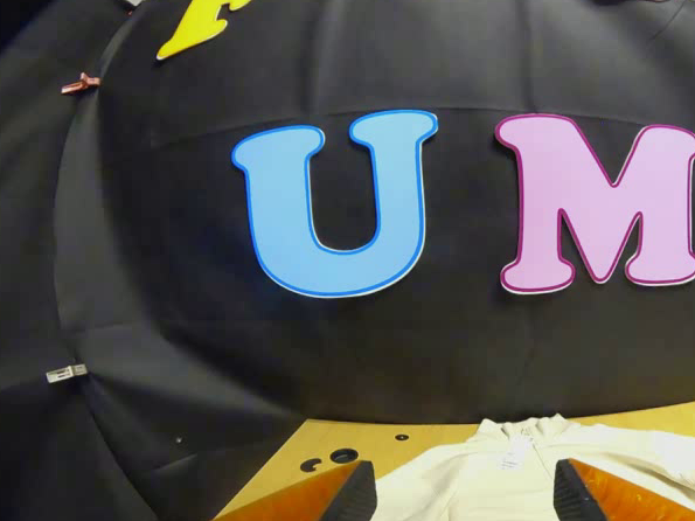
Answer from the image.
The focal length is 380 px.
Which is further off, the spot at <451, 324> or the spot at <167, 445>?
The spot at <167, 445>

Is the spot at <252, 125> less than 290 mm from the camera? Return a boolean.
False

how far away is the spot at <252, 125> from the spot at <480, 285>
501 mm

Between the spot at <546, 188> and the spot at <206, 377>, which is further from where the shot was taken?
The spot at <206, 377>

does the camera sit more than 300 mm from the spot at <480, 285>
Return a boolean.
True

